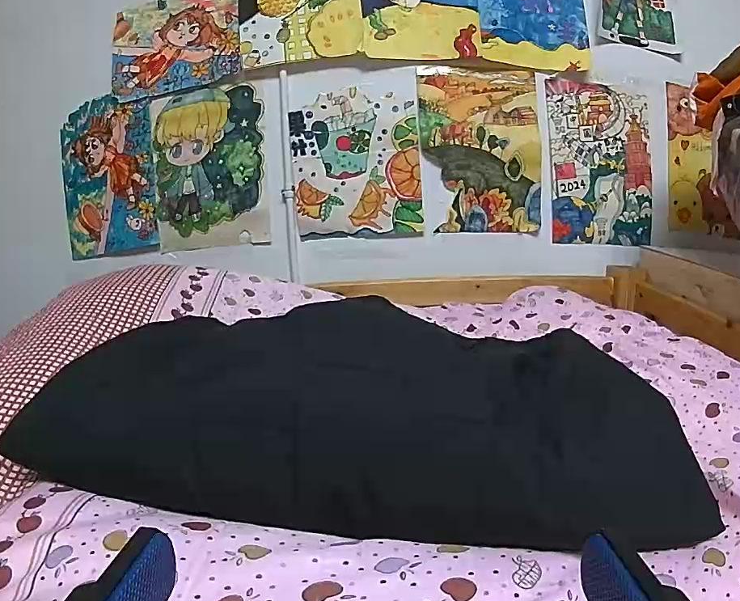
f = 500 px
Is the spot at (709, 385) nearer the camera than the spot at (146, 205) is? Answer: yes
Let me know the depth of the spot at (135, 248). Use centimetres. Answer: 102.6 cm
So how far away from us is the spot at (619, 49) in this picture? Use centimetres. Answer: 91.8 cm
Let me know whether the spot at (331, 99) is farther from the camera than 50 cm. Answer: yes
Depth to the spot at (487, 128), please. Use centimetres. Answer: 96.8 cm
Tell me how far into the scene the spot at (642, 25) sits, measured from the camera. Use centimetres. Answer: 89.8 cm
